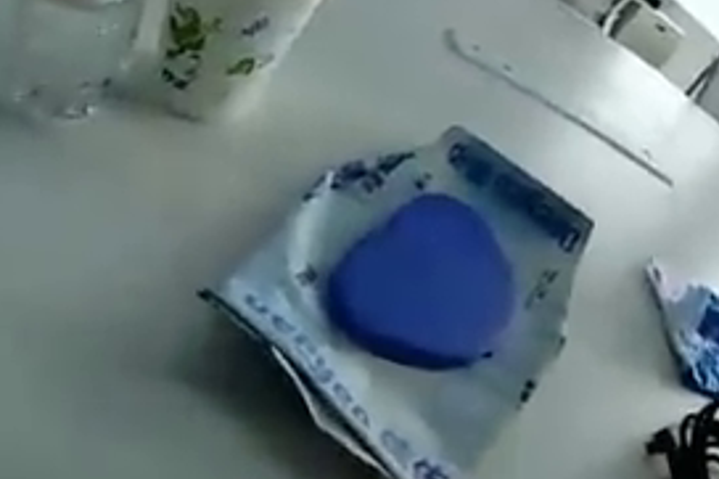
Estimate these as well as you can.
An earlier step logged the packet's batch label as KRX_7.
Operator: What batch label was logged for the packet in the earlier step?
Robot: The batch label logged was KRX_7.
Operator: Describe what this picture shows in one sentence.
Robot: A blue, rounded heart-shaped object rests on a crumpled white and blue printed packet on a pale tabletop, with a cup, a thin white stick, a dark cable and other items around it.
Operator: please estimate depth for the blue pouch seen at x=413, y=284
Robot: 22.8 centimeters, roughly.
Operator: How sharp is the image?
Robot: The image is blurry and low in detail, so the printed text is hard to read.
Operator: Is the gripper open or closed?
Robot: Can't tell; no gripper is visible.
